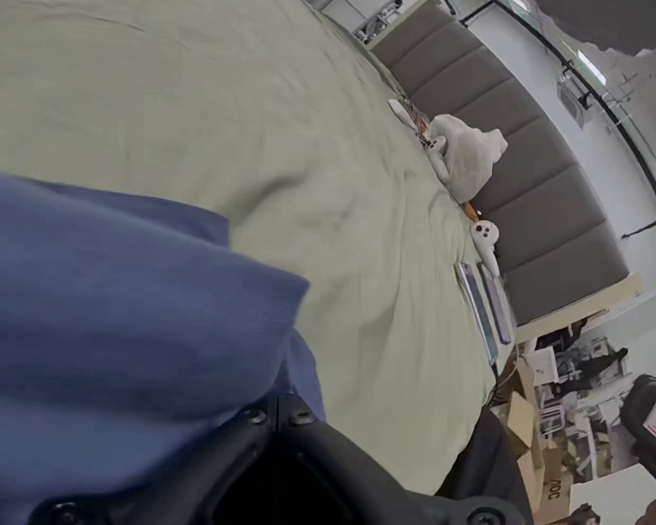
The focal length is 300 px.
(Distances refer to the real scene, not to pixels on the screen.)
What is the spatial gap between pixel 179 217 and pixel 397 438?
0.181m

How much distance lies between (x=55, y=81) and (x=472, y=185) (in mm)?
730

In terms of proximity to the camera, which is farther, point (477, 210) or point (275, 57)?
point (477, 210)

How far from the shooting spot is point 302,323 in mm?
148

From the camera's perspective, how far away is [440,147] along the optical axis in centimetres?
64.3

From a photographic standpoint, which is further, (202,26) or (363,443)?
(202,26)

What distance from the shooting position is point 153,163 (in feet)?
0.383

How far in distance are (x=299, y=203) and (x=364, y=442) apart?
5.81 inches

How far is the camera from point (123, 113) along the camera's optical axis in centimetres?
11.2

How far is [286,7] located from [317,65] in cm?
30.6

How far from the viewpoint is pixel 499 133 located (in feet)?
1.949

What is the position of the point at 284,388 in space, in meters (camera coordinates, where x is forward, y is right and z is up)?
(0.113, -0.016, -0.051)

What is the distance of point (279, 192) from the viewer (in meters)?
0.177

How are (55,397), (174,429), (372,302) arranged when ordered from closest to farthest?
(55,397), (174,429), (372,302)

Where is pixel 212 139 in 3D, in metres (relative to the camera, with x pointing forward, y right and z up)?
(0.152, -0.064, 0.071)

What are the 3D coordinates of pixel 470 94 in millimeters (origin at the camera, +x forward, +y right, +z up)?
(777, 457, 507)

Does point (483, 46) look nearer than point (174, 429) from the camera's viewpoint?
No

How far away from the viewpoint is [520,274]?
71.0cm

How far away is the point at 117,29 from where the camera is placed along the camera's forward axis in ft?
0.420

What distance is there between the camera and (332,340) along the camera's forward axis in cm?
15.9

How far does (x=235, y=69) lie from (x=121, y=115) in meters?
0.133

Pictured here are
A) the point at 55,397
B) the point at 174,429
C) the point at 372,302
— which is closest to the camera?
the point at 55,397

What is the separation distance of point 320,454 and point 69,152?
0.142 metres
